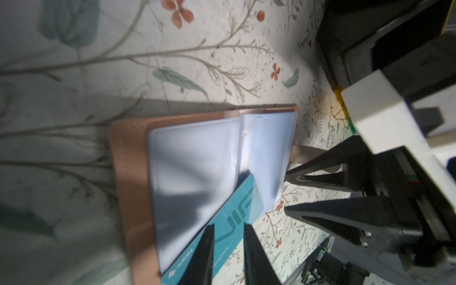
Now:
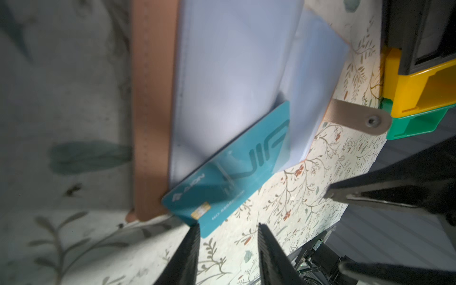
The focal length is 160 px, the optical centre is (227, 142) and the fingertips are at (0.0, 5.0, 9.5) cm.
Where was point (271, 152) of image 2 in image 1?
[245, 211]
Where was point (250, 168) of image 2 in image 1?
[230, 229]
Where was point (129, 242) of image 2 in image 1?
out of view
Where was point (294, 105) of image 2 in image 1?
[257, 171]
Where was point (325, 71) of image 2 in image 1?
[278, 139]
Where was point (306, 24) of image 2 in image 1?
[250, 123]
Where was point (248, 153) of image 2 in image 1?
[226, 220]
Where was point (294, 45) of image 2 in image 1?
[245, 139]
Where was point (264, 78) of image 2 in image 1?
[223, 175]
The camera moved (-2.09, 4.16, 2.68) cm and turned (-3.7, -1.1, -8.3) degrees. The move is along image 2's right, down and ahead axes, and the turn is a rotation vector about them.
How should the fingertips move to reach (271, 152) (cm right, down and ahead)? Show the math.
In image 1: (245, 211)
Lens distortion: small, but non-square pixels can throw off triangulation
Depth: about 10.5 cm
Right of the camera = (x - centre x) * depth / focal length = (271 - 227) * 10.5 / 160 = 2.9 cm
Down from the camera = (y - centre y) * depth / focal length = (152 - 142) * 10.5 / 160 = 0.7 cm
From the fingertips = (right, down, depth) - fingertips = (2.9, 0.7, 10.5) - (0.0, 5.0, 9.5) = (2.9, -4.3, 1.0) cm
Between the fingers? no
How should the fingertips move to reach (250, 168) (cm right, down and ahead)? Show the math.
In image 1: (230, 229)
Lens distortion: small, but non-square pixels can throw off triangulation
Depth: about 9.8 cm
Right of the camera = (x - centre x) * depth / focal length = (250 - 227) * 9.8 / 160 = 1.4 cm
Down from the camera = (y - centre y) * depth / focal length = (168 - 142) * 9.8 / 160 = 1.6 cm
From the fingertips = (right, down, depth) - fingertips = (1.4, 1.6, 9.8) - (0.0, 5.0, 9.5) = (1.4, -3.4, 0.3) cm
Between the fingers? no
